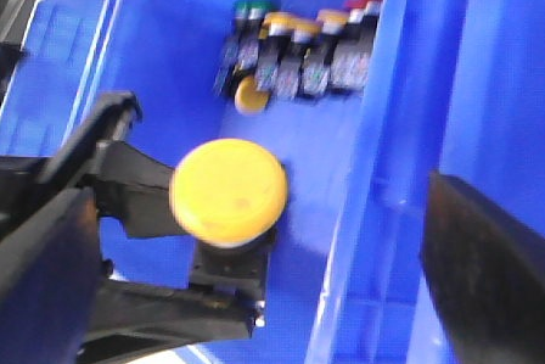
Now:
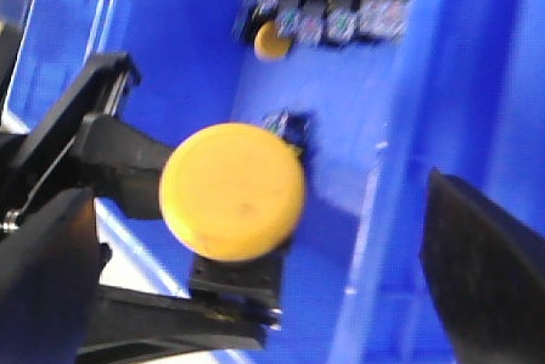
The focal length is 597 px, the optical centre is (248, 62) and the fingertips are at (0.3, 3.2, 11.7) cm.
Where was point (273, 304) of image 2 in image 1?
[259, 296]
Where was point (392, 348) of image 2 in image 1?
[360, 351]
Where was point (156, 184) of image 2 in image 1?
[161, 195]
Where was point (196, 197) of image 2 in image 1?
[201, 193]
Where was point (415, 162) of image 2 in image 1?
[377, 184]
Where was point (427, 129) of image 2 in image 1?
[387, 157]
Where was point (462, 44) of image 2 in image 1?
[415, 86]
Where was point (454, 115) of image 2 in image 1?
[410, 144]
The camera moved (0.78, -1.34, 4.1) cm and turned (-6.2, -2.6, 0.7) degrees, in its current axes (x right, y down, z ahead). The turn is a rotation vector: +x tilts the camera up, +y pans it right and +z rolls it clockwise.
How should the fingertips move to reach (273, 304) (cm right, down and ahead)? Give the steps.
Match in image 1: (259, 296)
Lens distortion: small
With the camera's turn undone = (259, 296) rotated by (6.2, 2.6, -0.7) degrees = (288, 224)
Disparity in y = 224 - 304 = -80 px
Pixels from centre = 224 - 62 = 162 px
Depth = (focal length × move down - pixels from centre × move ahead) / disparity = (597 × (-1.34) - 162 × 4.1) / (-80) = (-799.98 - 664.2) / (-80) = -1464.18 / (-80) = 18.3 cm
Right of the camera = (x - centre x) × depth / focal length = (273 - 248) × 18.3 / 597 = 0.8 cm
Down from the camera = (y - centre y) × depth / focal length = (304 - 62) × 18.3 / 597 = 7.4 cm
From the fingertips = (right, down, depth) - fingertips = (0.8, 7.4, 18.3) - (0.3, 3.2, 11.7) = (0.5, 4.2, 6.6) cm
If I closed now, would that point be between the fingertips? no
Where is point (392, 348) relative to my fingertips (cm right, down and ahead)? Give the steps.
Match in image 1: (360, 351)
Lens distortion: small
With the camera's turn undone = (360, 351) rotated by (6.2, 2.6, -0.7) degrees = (386, 276)
Disparity in y = 276 - 348 = -72 px
Pixels from centre = 276 - 62 = 214 px
Depth = (focal length × move down - pixels from centre × move ahead) / disparity = (597 × (-1.34) - 214 × 4.1) / (-72) = (-799.98 - 877.4) / (-72) = -1677.38 / (-72) = 23.3 cm
Right of the camera ≈ 5.6 cm
Down from the camera ≈ 11.0 cm
From the fingertips = (right, down, depth) - fingertips = (5.6, 11.0, 23.3) - (0.3, 3.2, 11.7) = (5.3, 7.8, 11.6) cm
If I closed now, would that point be between the fingertips? no
